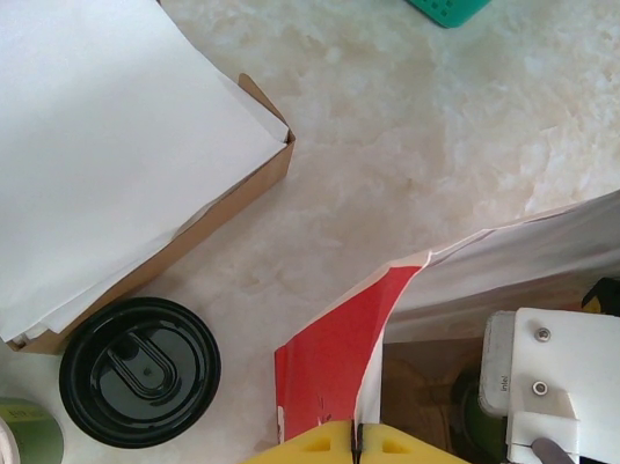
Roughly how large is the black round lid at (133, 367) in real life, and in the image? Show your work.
Physical size: about 8.7 cm
Endpoints: (86, 320), (190, 424)
Size in pixels = sqrt((190 - 86)^2 + (424 - 320)^2) = 147 px
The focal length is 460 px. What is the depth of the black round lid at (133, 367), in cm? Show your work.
Depth = focal length * physical size / size in pixels = 460 * 8.7 / 147 = 27.2 cm
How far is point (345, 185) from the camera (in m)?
0.369
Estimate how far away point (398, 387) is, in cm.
31.8
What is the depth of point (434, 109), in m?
0.405
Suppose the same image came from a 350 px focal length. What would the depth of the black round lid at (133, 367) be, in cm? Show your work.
Depth = focal length * physical size / size in pixels = 350 * 8.7 / 147 = 20.7 cm
